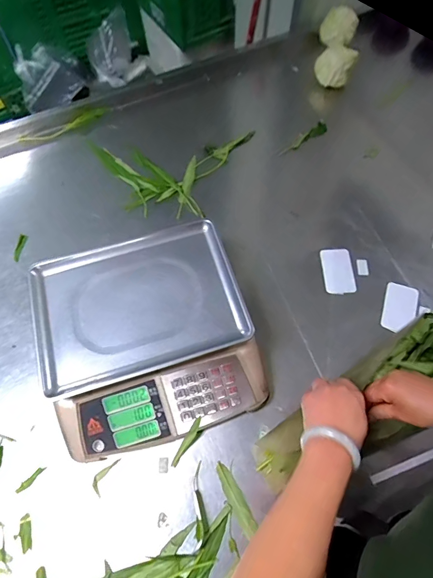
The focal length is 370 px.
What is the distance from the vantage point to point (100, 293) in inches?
25.05

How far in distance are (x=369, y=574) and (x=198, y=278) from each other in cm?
45.4

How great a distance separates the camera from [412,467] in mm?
588

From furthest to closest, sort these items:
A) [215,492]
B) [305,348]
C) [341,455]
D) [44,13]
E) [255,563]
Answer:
[44,13] → [305,348] → [215,492] → [341,455] → [255,563]

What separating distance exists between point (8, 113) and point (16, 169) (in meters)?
0.956

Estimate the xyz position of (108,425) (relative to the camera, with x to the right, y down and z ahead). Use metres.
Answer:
(-0.174, 0.220, 0.591)

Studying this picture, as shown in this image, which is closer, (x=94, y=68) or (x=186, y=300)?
(x=186, y=300)

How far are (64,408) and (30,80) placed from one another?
54.51 inches

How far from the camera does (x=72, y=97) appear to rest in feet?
4.943

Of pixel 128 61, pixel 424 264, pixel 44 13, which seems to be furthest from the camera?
pixel 128 61

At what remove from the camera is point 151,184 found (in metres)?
0.839

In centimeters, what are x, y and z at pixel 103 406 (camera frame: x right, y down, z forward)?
(-18.1, 18.8, 58.7)

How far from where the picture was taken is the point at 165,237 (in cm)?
68.7

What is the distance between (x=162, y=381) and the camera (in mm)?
595

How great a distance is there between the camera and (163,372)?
595mm

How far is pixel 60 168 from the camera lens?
851 millimetres

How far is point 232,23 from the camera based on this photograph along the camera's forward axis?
4.028 feet

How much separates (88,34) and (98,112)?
2.870ft

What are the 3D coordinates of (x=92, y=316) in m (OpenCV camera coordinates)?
(-0.208, 0.046, 0.616)

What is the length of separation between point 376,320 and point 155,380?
448 mm

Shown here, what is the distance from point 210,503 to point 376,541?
0.317 metres

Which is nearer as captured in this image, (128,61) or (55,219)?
(55,219)
